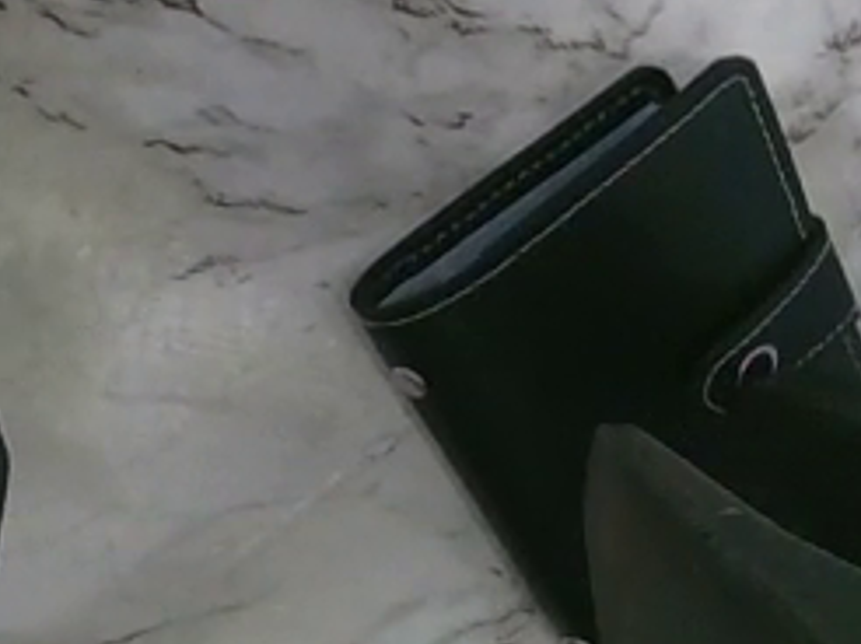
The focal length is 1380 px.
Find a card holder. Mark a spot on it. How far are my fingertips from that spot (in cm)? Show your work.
Where the fingertips would meet: at (279, 459), depth ≈ 14.9 cm
Card holder: at (645, 267), depth ≈ 23.5 cm
Ahead = object depth - fingertip depth = 23.5 - 14.9 = 8.6 cm
Right of the fingertips ≈ 5.9 cm
Down from the fingertips ≈ -2.2 cm
Distance = √(ahead² + right² + down²) = √(8.6² + 5.9² + (-2.2)²) = 10.7 cm
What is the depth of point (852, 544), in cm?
22.8
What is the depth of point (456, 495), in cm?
25.9
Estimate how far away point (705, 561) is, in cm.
10.1
